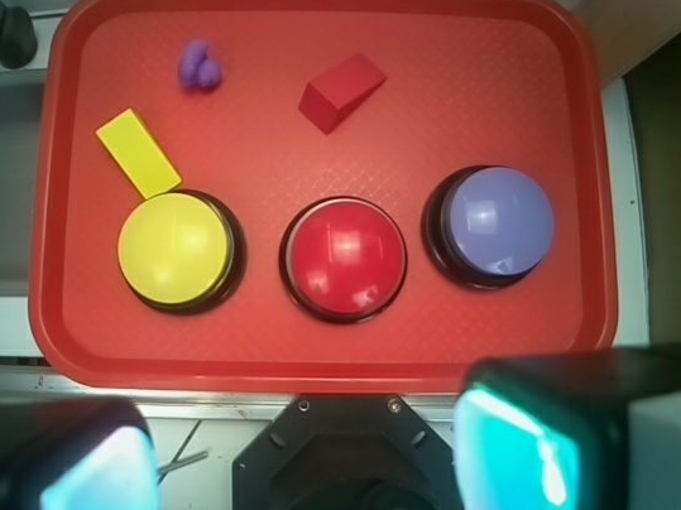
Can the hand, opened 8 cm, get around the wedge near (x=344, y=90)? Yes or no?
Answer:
yes
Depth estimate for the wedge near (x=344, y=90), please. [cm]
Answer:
28.7 cm
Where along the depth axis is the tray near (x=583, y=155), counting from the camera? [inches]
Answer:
11.8 in
